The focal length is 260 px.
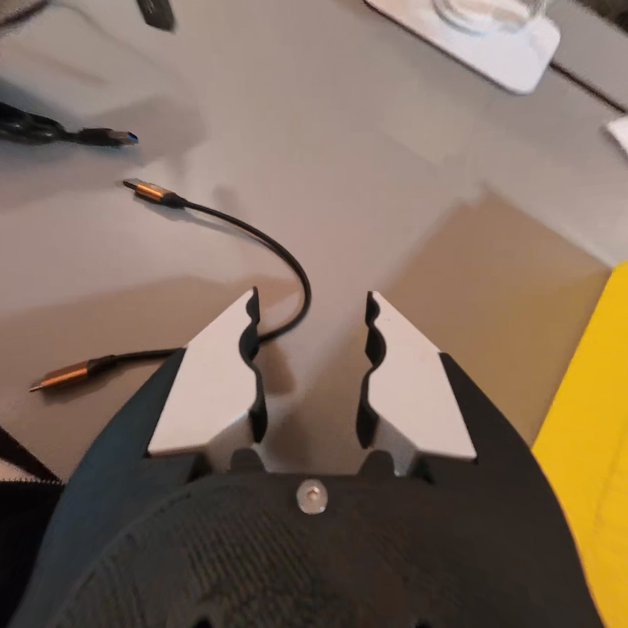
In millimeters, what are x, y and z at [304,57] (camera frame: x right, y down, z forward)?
(-10, -249, 256)

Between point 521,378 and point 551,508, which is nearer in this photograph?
point 551,508

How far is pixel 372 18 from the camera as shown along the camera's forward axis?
290mm

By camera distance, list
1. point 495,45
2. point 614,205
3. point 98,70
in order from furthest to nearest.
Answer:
point 495,45 > point 614,205 > point 98,70

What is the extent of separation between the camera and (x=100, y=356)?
0.154 meters

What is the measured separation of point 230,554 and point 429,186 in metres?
0.268

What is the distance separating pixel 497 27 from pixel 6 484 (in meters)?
0.620

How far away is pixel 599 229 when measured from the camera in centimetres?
24.7

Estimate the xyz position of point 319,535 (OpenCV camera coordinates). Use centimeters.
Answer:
(0.1, 3.8, 4.5)

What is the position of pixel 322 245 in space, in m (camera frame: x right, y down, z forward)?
(0.007, -0.052, 0.199)

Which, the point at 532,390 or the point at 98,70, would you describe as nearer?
the point at 532,390

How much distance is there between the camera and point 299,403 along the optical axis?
0.163 metres

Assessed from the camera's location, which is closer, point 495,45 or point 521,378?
point 521,378

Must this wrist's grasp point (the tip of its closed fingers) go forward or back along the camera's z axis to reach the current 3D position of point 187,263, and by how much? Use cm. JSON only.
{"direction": "forward", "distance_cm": 2.6}

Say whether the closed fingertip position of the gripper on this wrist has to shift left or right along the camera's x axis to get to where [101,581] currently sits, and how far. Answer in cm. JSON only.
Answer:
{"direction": "left", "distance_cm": 3.2}

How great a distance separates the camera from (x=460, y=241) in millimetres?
219

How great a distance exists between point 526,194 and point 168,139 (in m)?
0.316

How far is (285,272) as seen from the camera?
0.188 m

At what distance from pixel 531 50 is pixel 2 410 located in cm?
58.3

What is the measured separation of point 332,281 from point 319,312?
2.5 centimetres

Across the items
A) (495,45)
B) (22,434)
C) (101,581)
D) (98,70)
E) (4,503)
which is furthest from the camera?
(495,45)

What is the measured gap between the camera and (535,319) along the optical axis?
207 millimetres

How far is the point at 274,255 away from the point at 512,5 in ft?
1.520

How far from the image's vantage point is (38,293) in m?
0.159

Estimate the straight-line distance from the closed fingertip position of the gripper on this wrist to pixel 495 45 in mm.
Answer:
393

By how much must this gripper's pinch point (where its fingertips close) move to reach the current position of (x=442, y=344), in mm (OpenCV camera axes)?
(92, 37, 37)

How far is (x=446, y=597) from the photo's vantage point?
1.53 inches
